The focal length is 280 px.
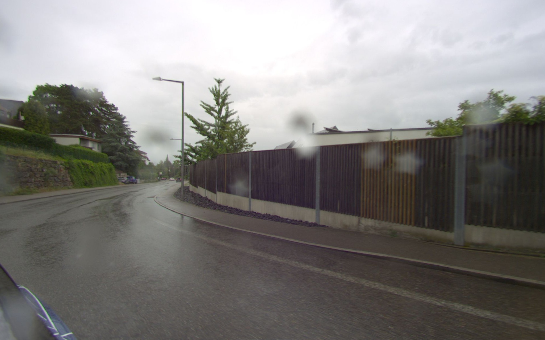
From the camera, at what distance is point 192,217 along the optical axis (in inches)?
466

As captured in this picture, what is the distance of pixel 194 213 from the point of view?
13.2 metres

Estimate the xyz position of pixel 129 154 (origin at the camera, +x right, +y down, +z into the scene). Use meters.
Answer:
(-33.40, -3.46, 68.02)

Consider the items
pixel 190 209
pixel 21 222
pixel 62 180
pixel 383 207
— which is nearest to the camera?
pixel 383 207

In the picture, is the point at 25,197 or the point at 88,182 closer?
the point at 25,197

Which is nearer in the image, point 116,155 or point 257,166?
point 257,166

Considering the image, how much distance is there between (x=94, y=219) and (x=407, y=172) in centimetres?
1146

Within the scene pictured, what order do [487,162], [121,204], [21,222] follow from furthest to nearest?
[121,204]
[21,222]
[487,162]

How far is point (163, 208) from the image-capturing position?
53.1 ft

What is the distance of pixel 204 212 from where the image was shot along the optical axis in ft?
43.1

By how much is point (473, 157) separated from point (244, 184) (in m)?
8.57

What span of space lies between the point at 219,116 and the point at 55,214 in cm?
1405

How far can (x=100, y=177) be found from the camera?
4362 centimetres

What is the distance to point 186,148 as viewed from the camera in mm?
22588

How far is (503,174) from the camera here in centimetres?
538

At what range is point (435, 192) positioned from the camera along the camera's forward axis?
618cm

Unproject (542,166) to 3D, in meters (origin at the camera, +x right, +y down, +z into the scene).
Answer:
(4.86, -0.04, 5.03)

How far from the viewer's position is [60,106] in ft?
200

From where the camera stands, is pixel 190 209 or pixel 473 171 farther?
pixel 190 209

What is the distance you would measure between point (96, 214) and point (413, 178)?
13.4 metres

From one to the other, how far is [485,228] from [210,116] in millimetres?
22643

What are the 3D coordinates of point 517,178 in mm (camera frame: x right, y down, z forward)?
(4647, 163, 5274)

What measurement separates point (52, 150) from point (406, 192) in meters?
38.5
